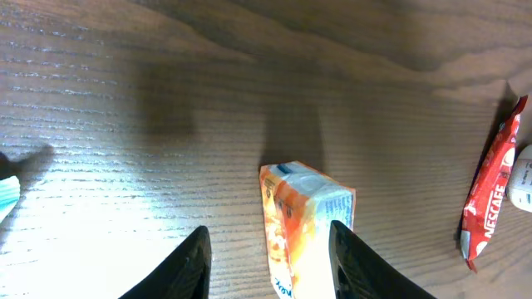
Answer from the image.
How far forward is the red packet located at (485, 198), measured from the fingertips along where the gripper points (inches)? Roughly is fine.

5 in

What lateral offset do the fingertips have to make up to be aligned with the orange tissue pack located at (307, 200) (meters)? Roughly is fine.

0.02 m to the right

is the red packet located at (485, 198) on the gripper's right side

Yep

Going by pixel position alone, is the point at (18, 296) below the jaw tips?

Yep

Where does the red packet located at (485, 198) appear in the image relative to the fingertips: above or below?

Above

